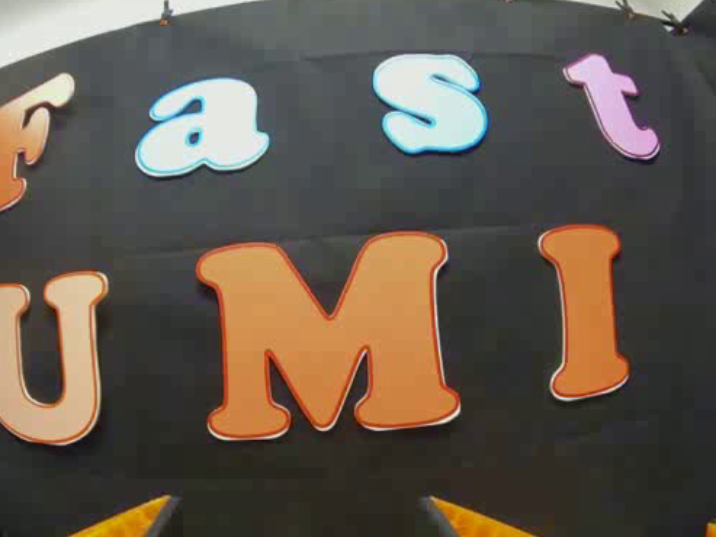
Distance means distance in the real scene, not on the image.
* **est. distance the spot at pixel [180, 365] to the spot at pixel [259, 312]:** 14.3 cm.
* **distance from camera to the spot at pixel [477, 386]:** 66.0 cm.
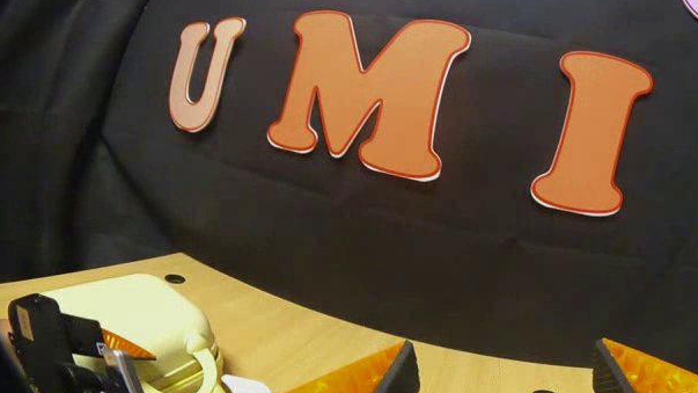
* **est. distance the spot at pixel [536, 297] to the spot at pixel [469, 312]:** 12.3 cm.
* **distance from camera to the spot at pixel [574, 86]:** 46.6 cm.
